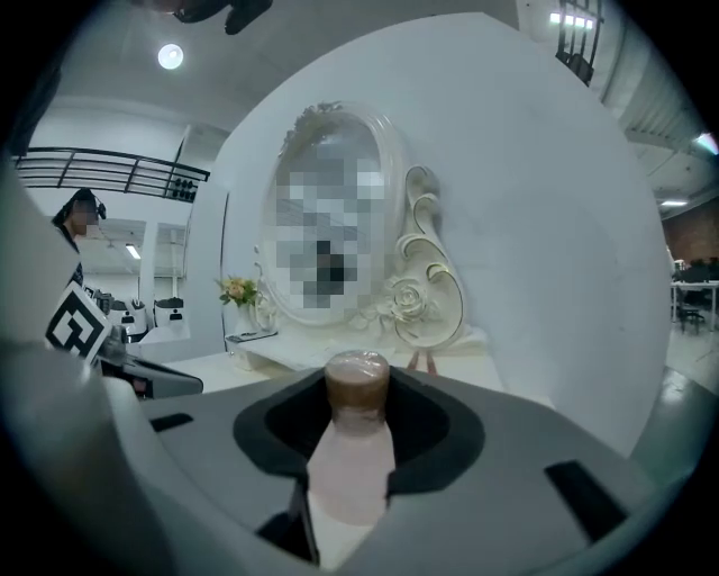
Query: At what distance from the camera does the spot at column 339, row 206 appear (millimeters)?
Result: 404 millimeters.
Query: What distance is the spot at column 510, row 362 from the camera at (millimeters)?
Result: 201 millimeters.
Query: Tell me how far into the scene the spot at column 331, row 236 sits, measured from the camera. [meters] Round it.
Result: 0.42 meters.
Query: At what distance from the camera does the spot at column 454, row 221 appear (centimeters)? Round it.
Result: 26 centimeters.
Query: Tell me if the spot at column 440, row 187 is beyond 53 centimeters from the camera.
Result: No.
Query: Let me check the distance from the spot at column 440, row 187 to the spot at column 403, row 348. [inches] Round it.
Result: 12 inches.
